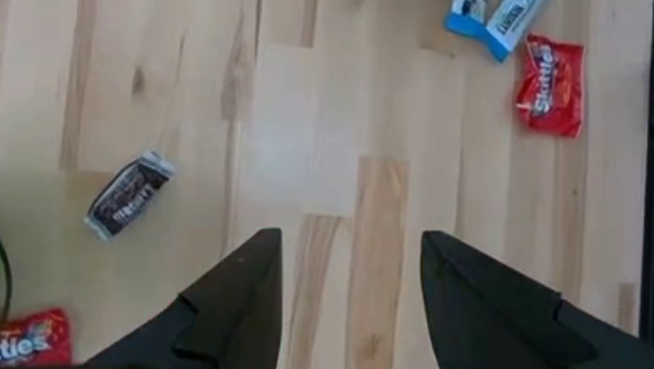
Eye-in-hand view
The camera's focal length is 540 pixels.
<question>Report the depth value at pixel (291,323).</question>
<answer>around 413mm</answer>
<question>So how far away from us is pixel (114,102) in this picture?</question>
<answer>around 378mm</answer>
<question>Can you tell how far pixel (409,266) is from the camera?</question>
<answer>around 438mm</answer>
